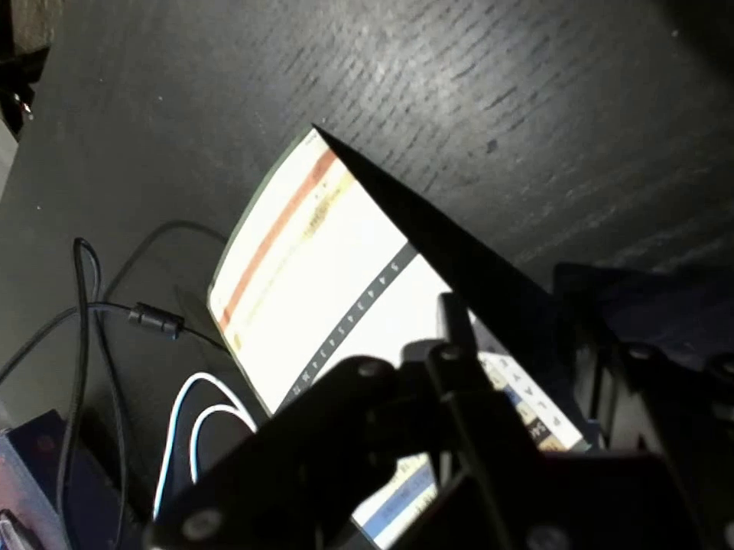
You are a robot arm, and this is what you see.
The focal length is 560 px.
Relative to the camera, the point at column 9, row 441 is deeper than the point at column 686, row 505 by 34.4 cm.
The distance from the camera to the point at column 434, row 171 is 19.7 cm.
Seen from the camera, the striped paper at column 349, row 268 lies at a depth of 20.4 cm.
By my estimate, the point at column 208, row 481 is 9.0 cm from the camera.
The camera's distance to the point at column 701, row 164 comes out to 14.7 cm.
